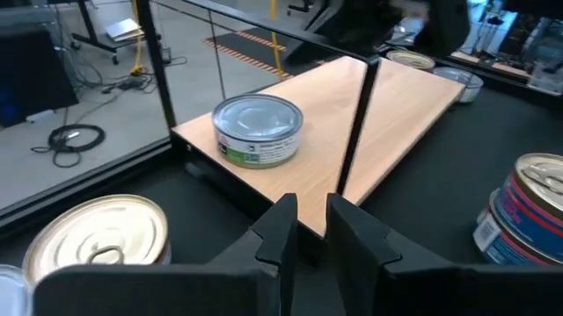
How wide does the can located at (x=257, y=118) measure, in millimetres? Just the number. 77
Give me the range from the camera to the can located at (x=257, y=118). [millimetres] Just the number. 271
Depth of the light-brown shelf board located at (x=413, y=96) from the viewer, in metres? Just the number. 0.408
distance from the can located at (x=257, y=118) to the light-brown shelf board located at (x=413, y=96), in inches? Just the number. 10.2
